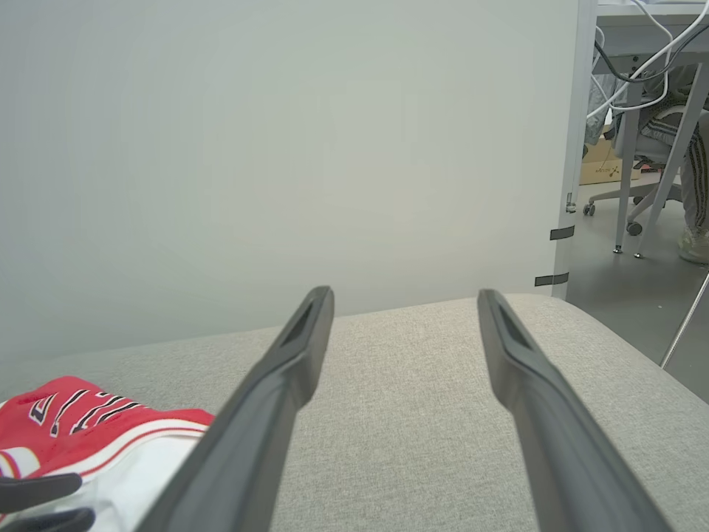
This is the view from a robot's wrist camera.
Identify the one closer to the camera: the surface at (312, 205) or the surface at (207, 363).
Answer:
The surface at (207, 363).
Depth to the surface at (306, 250), please.
Answer:
~65.9 cm.
Work out how far the surface at (698, 179) is from the camera's viewpoint.
Answer:
~118.7 cm.
How far are the surface at (450, 26) and the surface at (181, 78) from each other?
Answer:
~40.6 cm.
